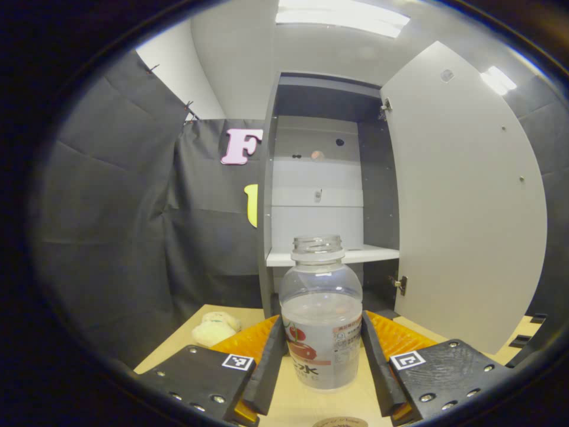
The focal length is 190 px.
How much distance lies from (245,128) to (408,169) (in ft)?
4.20

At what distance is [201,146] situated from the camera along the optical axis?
3.903ft

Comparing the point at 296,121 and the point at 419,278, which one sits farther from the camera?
the point at 296,121

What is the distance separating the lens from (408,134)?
0.38m

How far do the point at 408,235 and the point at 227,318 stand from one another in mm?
626

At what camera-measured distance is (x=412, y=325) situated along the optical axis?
444 mm

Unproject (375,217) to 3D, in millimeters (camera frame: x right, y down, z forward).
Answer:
(320, 18, 612)

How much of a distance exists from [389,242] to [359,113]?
60.9 centimetres

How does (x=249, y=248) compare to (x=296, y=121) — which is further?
(x=249, y=248)

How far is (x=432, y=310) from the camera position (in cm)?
26.5

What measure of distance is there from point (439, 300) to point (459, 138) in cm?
38.5

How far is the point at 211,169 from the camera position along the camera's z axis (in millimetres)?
1148

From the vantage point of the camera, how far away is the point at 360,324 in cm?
11.0

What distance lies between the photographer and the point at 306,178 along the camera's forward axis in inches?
29.06

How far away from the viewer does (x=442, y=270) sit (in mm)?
269

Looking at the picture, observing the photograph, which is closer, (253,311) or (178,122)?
(253,311)

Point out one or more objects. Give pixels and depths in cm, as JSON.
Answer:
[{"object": "cabinet", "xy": [317, 177], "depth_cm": 73.9}, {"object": "uncapped bottle", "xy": [322, 320], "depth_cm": 10.2}]

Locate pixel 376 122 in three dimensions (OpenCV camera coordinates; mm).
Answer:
(321, -386, 559)
